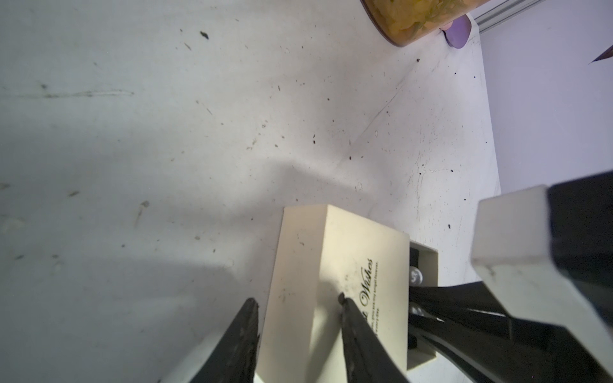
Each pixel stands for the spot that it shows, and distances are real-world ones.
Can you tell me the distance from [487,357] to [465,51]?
0.528 meters

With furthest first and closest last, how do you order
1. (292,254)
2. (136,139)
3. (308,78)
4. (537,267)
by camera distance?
(308,78)
(292,254)
(136,139)
(537,267)

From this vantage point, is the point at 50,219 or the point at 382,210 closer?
the point at 50,219

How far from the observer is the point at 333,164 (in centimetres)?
15.5

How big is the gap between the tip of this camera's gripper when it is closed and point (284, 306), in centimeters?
1.1

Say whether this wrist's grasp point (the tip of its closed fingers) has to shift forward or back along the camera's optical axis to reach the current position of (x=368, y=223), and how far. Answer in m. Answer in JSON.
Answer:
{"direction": "forward", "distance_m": 0.021}

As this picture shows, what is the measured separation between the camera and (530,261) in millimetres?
63

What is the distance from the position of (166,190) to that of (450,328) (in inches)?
6.89

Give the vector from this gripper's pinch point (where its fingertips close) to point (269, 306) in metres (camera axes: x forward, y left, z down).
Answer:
(0.016, 0.016, 0.007)

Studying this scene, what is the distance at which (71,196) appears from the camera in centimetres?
7.3

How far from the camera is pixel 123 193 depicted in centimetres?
8.1

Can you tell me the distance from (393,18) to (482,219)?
202 mm

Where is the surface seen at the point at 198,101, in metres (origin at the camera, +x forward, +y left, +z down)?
(0.101, 0.048, -0.038)

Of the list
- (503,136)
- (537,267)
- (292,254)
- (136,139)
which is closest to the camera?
(537,267)

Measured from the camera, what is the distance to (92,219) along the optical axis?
0.075 meters

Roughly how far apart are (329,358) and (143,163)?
0.108 m

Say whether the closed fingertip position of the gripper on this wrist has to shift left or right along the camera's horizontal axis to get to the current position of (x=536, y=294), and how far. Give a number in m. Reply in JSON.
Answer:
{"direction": "right", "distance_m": 0.071}

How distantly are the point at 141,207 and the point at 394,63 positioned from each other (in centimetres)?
25.7

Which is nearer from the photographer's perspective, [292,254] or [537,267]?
[537,267]

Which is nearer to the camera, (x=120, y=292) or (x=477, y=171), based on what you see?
(x=120, y=292)

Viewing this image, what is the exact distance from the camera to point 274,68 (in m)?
0.130

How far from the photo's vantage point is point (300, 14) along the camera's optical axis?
14.8 centimetres

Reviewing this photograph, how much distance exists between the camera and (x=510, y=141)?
54.2 cm

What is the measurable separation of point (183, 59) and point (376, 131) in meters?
0.157

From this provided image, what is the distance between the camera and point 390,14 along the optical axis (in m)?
0.200

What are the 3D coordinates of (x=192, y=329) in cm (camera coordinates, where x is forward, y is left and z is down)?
(9.2, 4.6, 5.6)

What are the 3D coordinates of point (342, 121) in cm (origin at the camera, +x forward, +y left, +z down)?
(16.7, -3.2, -4.9)
